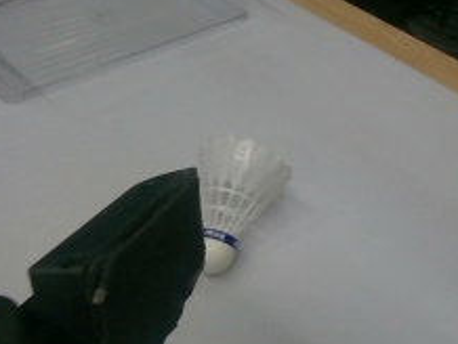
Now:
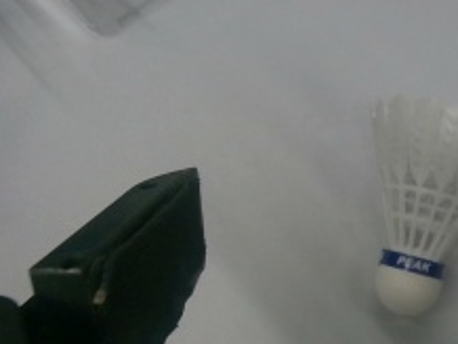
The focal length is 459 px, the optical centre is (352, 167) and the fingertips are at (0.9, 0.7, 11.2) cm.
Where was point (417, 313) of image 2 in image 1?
[218, 271]
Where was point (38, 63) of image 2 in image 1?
out of view
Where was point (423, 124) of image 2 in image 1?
[224, 149]
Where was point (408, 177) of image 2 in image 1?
[215, 181]
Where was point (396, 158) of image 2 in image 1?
[209, 171]
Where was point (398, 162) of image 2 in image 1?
[210, 173]
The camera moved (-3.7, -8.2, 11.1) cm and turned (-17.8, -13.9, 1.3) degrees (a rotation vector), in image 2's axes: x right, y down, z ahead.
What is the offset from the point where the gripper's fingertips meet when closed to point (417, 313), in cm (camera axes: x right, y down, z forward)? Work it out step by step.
Same point in image 1: (218, 271)
Lens distortion: small
Without the rotation = (218, 271) rotated by (17.8, 13.9, -1.3) degrees = (336, 126)
Disparity in y = 126 − 313 = -187 px
Pixels from centre = 126 − 167 = -41 px
Depth = (focal length × move down − pixels from centre × move ahead) / disparity = (459 × (-8.2) − (-41) × 11.1) / (-187) = (-3763.8 − (-455.1)) / (-187) = -3308.7 / (-187) = 17.7 cm
Right of the camera = (x − centre x) × depth / focal length = (417 − 352) × 17.7 / 459 = 2.5 cm
Down from the camera = (y − centre y) × depth / focal length = (313 − 167) × 17.7 / 459 = 5.6 cm
Offset = (right, down, depth) − fingertips = (2.5, 5.6, 17.7) − (0.9, 0.7, 11.2) = (1.6, 4.9, 6.5) cm
Between the fingers? no
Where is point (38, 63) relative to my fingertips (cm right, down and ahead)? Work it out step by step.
Same point in image 1: out of view, so can't triangulate
Depth by eye ≈ 24.8 cm
Right of the camera ≈ -17.1 cm
Down from the camera ≈ -5.7 cm
Offset = (right, down, depth) − fingertips = (-17.1, -5.7, 24.8) − (0.9, 0.7, 11.2) = (-18.0, -6.4, 13.6) cm
Between the fingers? no
